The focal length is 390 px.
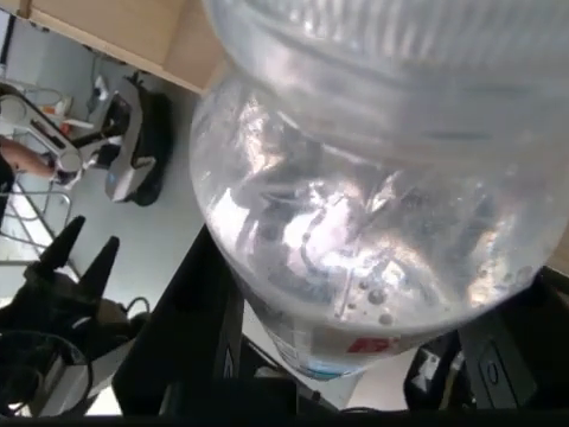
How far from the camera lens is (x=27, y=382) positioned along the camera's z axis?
18.75 inches

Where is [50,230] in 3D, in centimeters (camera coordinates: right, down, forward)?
(-190.7, 14.0, 325.5)

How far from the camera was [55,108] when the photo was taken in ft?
10.231

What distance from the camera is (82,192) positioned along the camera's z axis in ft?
9.726

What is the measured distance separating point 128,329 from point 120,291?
2.067m

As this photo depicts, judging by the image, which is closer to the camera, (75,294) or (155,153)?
(75,294)

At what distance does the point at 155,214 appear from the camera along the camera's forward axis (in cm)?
225.2

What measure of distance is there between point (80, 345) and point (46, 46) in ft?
13.291

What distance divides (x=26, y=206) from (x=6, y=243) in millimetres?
386

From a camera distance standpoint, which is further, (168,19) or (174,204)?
(174,204)

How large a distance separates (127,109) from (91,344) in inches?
75.42

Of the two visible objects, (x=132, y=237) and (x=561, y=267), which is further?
(x=132, y=237)

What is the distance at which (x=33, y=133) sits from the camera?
1913mm

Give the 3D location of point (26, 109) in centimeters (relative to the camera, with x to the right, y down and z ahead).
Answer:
(-119.5, -48.3, 185.3)

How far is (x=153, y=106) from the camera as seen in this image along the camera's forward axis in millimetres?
2130

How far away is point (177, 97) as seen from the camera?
220.8 centimetres

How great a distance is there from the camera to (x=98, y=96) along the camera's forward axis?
9.363ft

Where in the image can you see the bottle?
(401, 212)
